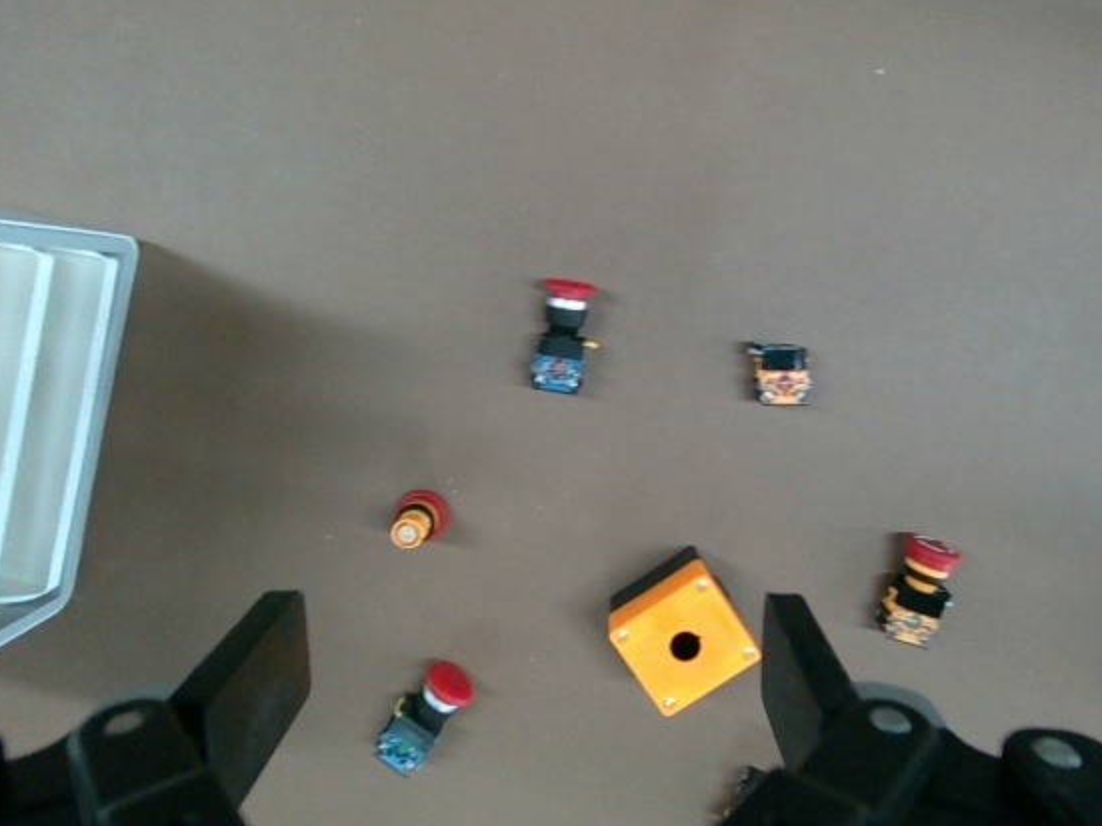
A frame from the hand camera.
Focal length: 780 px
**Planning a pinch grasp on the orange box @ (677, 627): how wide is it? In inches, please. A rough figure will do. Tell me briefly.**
Edge to edge, the orange box @ (677, 627) spans 3 in.

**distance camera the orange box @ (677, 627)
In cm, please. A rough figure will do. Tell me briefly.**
The orange box @ (677, 627) has a depth from the camera of 52 cm.

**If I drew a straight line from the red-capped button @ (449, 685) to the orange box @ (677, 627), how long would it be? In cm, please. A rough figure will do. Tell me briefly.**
The straight-line distance between the red-capped button @ (449, 685) and the orange box @ (677, 627) is 18 cm.

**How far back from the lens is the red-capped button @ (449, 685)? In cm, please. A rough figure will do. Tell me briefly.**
From the lens, the red-capped button @ (449, 685) is about 56 cm away.

